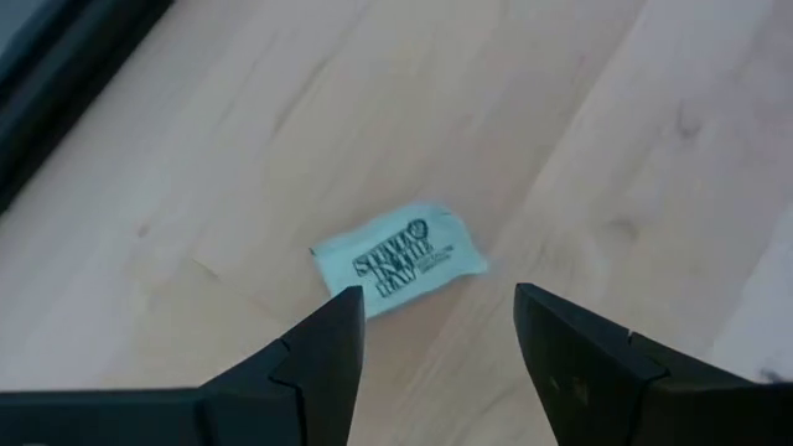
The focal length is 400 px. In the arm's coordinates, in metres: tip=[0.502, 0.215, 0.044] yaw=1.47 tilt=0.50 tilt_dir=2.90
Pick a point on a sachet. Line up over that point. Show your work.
Sachet: pixel (397, 259)
Going straight down, the gripper lands at: (420, 293)
Gap right in the image ~ -0.008 m
Gap up in the image ~ 0.012 m
Image right, in the arm's axes = (cos(yaw), sin(yaw)) = (cos(1.47), sin(1.47)) = (0.101, 0.995)
Image up, in the arm's axes = (-sin(yaw), cos(yaw)) = (-0.995, 0.101)
Move = gap right * image right + gap up * image up = -0.008 * (0.101, 0.995) + 0.012 * (-0.995, 0.101) = (-0.013, -0.007) m
New position = tip + move = (0.502, 0.215) + (-0.013, -0.007) = (0.489, 0.208) m
Length of the move = sqrt((-0.013)**2 + (-0.007)**2) = 0.015 m
Lined up before moving (within 0.02 m)? 0.015 < 0.02, so yes
